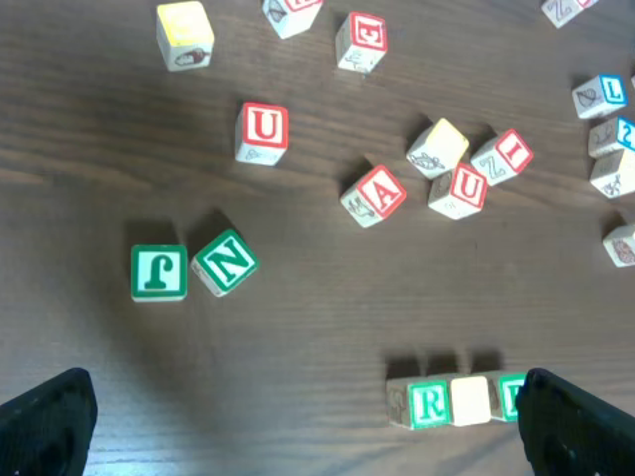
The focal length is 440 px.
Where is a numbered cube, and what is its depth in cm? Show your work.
Location: (158, 261)
Endpoints: (159, 245), (159, 301)
Span in the image = 301 - 245 = 56 px
True span ≈ 3.2 cm
Distance = focal length × true span / span in the image = 440 × 3.2 / 56 = 25.1 cm
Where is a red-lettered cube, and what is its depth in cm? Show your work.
Location: (262, 119)
Endpoints: (262, 104), (262, 165)
Span in the image = 165 - 104 = 61 px
True span ≈ 4.0 cm
Distance = focal length × true span / span in the image = 440 × 4.0 / 61 = 28.9 cm
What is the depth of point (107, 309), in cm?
26.1
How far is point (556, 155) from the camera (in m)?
0.413
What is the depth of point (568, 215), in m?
0.401
